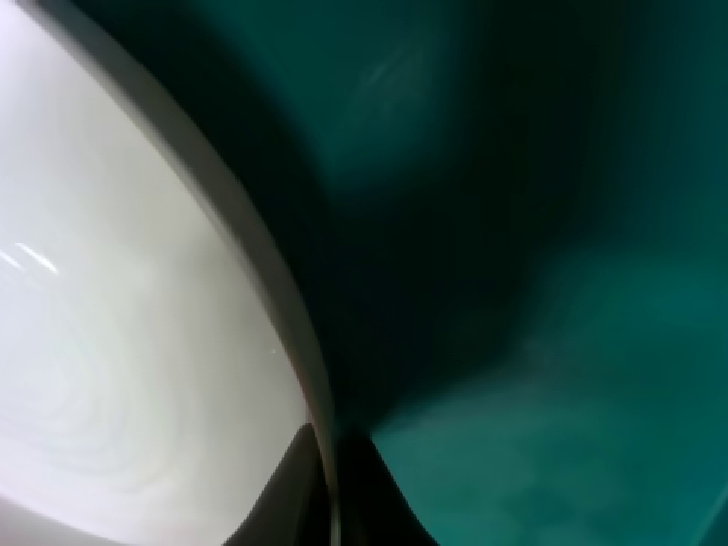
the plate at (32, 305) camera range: 9.8 cm
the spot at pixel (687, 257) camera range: 7.6 cm
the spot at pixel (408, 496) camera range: 11.4 cm
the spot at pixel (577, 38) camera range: 6.6 cm
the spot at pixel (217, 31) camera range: 7.4 cm
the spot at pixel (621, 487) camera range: 10.0 cm
